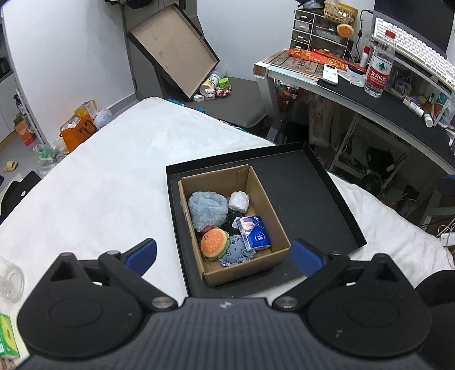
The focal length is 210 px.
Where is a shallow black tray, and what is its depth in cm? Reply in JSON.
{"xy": [321, 199], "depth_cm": 51.6}
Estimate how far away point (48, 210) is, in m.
0.482
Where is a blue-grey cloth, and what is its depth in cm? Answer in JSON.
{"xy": [237, 252], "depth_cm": 40.3}
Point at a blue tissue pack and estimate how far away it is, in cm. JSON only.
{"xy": [254, 231], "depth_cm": 41.4}
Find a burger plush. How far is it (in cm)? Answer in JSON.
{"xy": [213, 243], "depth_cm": 39.4}
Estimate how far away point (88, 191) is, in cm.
52.8
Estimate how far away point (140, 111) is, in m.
0.764
